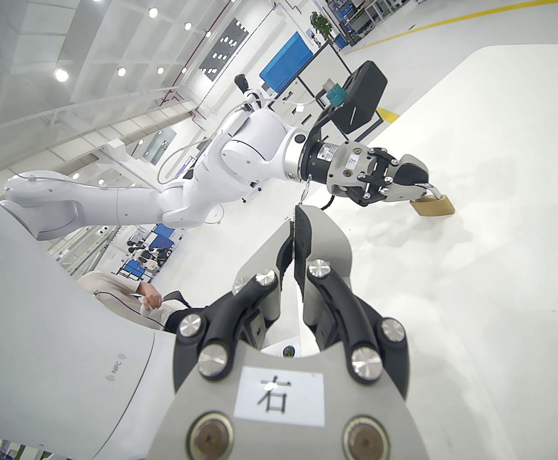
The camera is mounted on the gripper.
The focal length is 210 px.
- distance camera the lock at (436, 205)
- ~0.26 m.
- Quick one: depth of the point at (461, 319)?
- ~0.19 m.
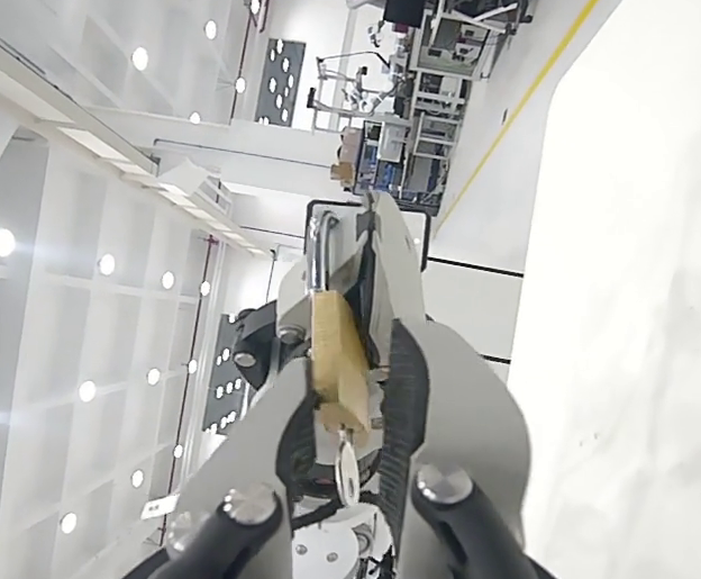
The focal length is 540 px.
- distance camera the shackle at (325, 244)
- ~0.16 m.
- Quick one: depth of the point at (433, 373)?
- ~0.11 m.
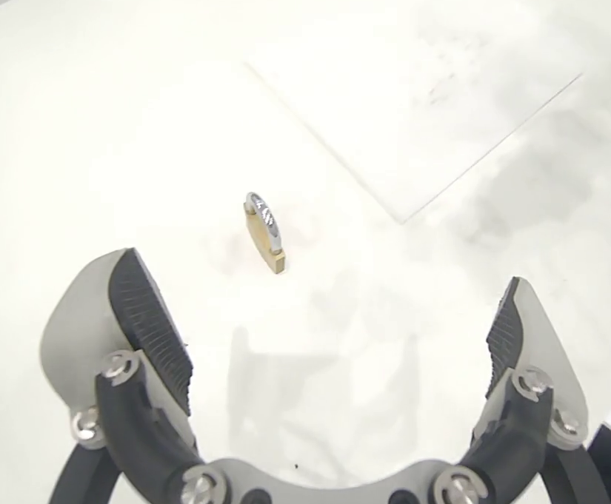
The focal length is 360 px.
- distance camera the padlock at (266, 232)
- ~0.22 m.
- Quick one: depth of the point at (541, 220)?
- ~0.28 m.
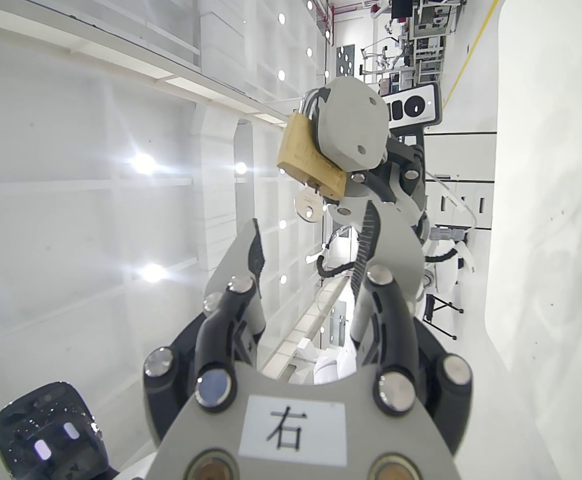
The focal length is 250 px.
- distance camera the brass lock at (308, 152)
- ~0.13 m.
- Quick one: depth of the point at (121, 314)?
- ~2.73 m.
